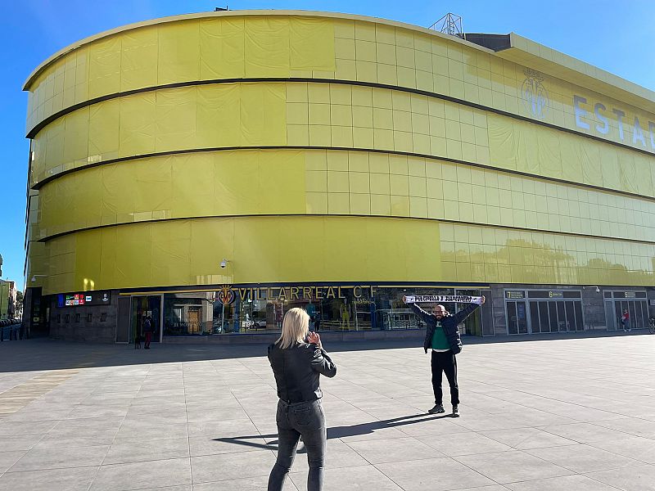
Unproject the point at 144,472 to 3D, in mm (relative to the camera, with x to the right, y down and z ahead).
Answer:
(-2179, 2706, 5664)

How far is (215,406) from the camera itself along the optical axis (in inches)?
379

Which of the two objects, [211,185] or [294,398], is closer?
[294,398]

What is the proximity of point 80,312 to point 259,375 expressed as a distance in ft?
76.3

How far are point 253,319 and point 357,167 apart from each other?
11571 mm

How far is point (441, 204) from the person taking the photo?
107 feet

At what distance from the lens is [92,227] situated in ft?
104

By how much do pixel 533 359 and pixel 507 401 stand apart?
914 centimetres

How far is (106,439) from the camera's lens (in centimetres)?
723

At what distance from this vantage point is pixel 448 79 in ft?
109

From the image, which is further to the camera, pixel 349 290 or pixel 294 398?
pixel 349 290

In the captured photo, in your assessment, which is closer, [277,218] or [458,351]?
[458,351]

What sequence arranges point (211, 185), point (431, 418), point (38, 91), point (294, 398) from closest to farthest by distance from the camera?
1. point (294, 398)
2. point (431, 418)
3. point (211, 185)
4. point (38, 91)

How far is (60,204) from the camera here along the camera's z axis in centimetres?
3400

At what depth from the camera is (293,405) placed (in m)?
4.00

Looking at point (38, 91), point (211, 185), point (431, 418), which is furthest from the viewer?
point (38, 91)

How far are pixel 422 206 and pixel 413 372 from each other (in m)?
19.0

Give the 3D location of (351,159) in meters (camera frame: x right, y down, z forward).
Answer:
(1.55, -5.54, 30.48)

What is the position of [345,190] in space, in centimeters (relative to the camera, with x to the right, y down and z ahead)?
(116, -349, 3006)

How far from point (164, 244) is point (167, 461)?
25.1 metres

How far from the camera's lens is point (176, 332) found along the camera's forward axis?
94.4 feet

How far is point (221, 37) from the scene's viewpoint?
3020 centimetres

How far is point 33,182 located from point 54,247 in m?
6.89
